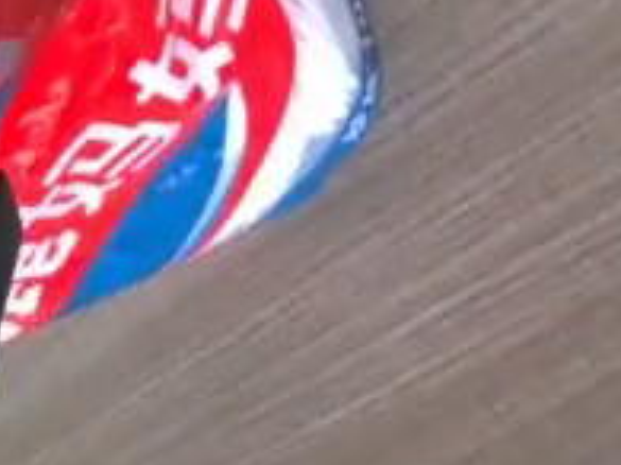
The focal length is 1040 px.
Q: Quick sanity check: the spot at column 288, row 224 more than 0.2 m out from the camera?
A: yes
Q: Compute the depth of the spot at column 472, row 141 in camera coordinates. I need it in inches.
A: About 9.5 in from the camera.
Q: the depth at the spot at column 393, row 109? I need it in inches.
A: Close to 9.7 in.
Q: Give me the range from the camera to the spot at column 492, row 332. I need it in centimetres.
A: The depth is 25.7 cm.
